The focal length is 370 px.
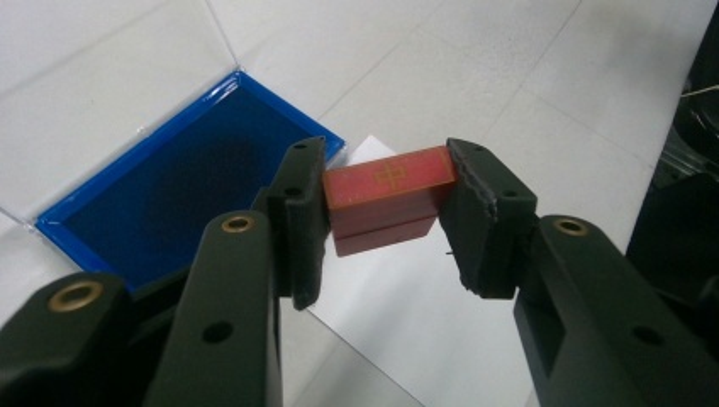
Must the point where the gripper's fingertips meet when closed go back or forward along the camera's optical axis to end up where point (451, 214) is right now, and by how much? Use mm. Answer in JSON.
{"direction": "back", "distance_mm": 17}

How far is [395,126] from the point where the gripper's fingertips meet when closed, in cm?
14.2

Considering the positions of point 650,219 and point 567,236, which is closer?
point 567,236

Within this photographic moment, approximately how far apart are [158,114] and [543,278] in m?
0.23

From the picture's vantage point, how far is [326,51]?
26.3 cm

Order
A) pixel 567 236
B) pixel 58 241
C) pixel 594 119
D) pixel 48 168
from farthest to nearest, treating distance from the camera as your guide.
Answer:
pixel 594 119 > pixel 48 168 > pixel 58 241 > pixel 567 236

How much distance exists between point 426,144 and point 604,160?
12.8cm

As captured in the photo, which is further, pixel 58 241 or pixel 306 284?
pixel 58 241

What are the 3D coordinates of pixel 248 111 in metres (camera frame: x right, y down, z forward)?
(-0.065, -0.054, 0.214)

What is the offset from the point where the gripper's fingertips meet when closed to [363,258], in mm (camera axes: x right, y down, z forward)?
(-3, 34, 89)

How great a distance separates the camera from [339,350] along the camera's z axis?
6.89 inches

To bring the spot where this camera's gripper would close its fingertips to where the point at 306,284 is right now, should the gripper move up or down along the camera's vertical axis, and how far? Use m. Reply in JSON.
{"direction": "down", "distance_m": 0.022}

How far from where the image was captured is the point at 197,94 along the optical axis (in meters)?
0.23

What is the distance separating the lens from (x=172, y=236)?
0.574 ft

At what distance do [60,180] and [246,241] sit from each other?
0.625 ft

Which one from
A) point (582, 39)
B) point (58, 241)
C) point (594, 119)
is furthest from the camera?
point (582, 39)

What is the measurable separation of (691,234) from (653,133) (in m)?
0.09

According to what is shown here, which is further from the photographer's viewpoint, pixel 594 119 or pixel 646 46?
pixel 646 46

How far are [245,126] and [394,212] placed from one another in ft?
0.48

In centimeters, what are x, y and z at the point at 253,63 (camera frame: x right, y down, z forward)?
(-7.2, -9.5, 24.9)

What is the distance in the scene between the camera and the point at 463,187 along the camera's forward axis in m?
0.08

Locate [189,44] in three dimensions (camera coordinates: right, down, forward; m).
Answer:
(-0.116, -0.108, 0.250)

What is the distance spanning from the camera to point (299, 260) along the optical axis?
0.254 ft

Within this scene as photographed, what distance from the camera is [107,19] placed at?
0.25 meters

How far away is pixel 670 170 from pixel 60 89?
1.332 feet

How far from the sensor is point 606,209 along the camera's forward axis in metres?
0.23

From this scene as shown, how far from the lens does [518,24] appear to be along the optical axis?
307mm
